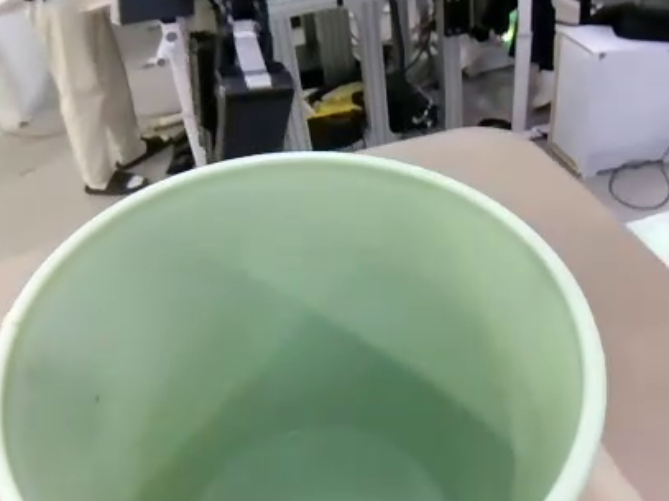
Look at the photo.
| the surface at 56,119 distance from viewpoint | 3.02 metres. |
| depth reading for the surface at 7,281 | 0.47 metres. |
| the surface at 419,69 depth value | 2.32 metres. |
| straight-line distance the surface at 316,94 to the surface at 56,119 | 1.68 metres. |
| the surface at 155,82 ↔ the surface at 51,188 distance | 0.93 metres. |
